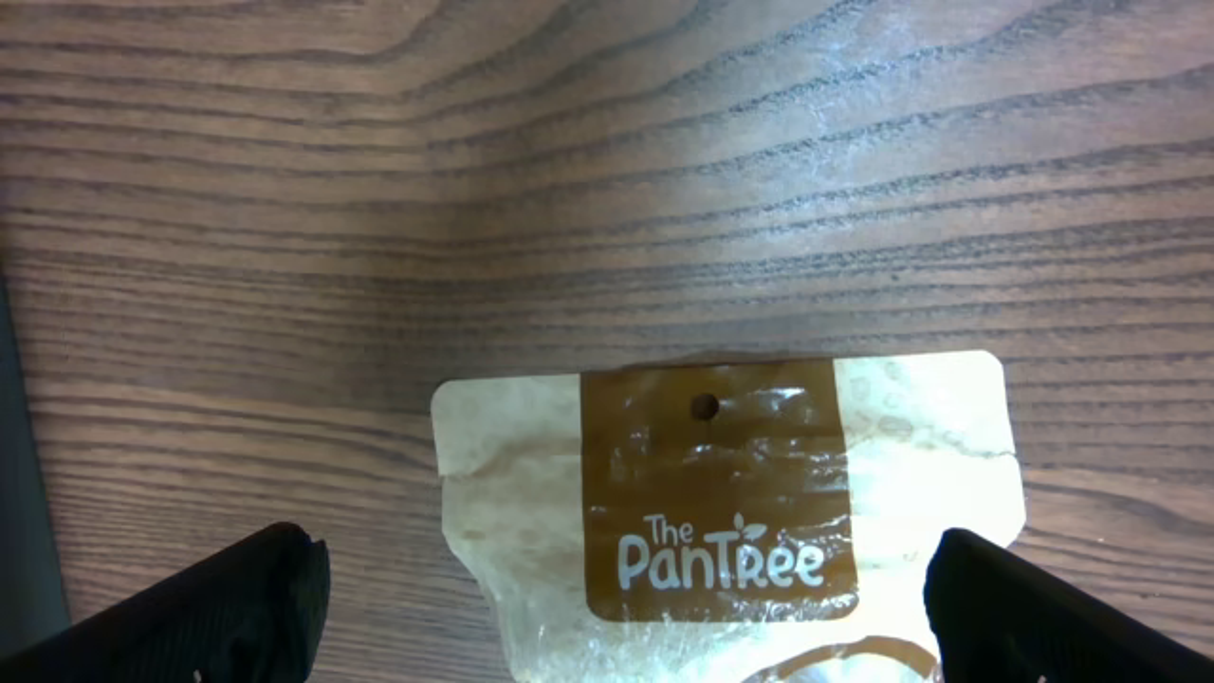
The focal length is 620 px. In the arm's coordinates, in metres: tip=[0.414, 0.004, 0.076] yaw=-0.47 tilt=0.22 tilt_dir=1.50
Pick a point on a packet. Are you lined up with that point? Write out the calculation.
Packet: pixel (702, 511)
Going straight down, the gripper lands at: (628, 395)
Gap right in the image ≈ 0.021 m
Gap up in the image ≈ -0.026 m
Image right, in the arm's axes = (cos(yaw), sin(yaw)) = (cos(-0.47), sin(-0.47)) = (0.892, -0.453)
Image up, in the arm's axes = (-sin(yaw), cos(yaw)) = (0.453, 0.892)
Move = gap right × image right + gap up × image up = 0.021 × (0.892, -0.453) + (-0.026) × (0.453, 0.892) = (0.007, -0.033) m
Target = tip + move = (0.414, 0.004) + (0.007, -0.033) = (0.421, -0.029) m
Length of the move = √(0.007² + (-0.033)²) = 0.034 m
Lined up (within 0.02 m)? 0.034 ≥ 0.02, so no
